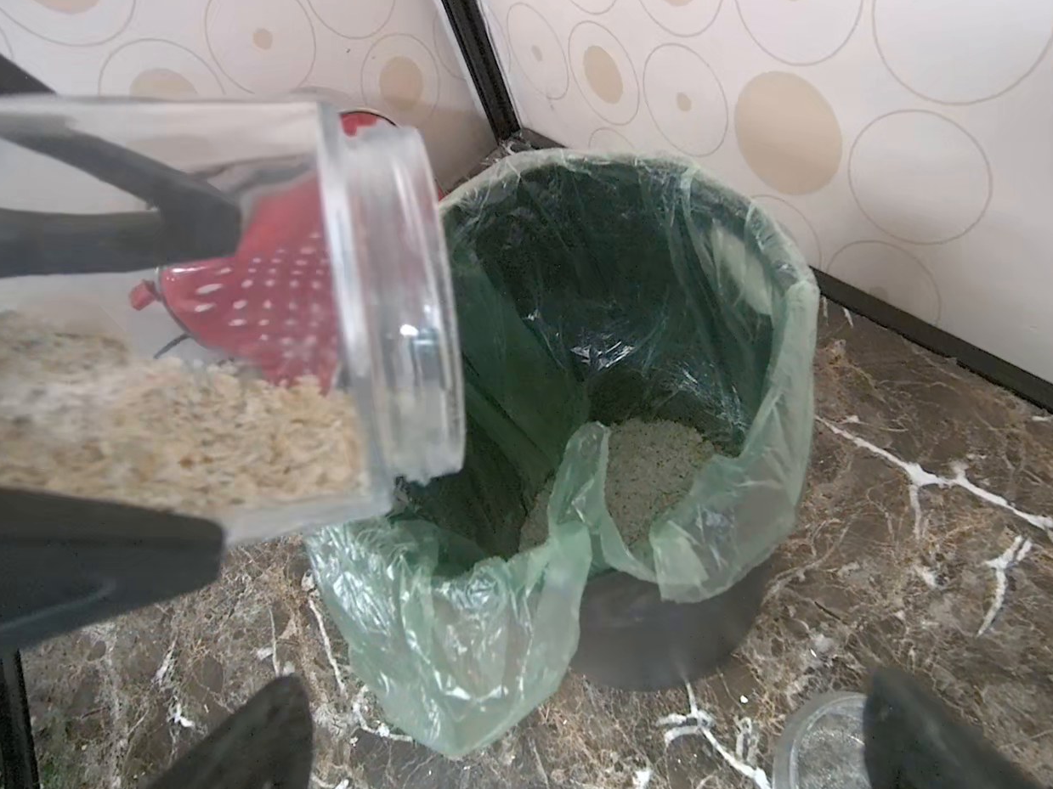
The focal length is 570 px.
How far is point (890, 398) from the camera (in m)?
0.44
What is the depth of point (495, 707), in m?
0.15
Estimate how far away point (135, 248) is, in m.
0.09
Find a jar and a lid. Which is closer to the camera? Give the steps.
Jar: pixel (104, 300), depth ~ 8.5 cm
Lid: pixel (823, 788), depth ~ 32.6 cm
Comparison: 8.5 < 32.6
Closer: jar
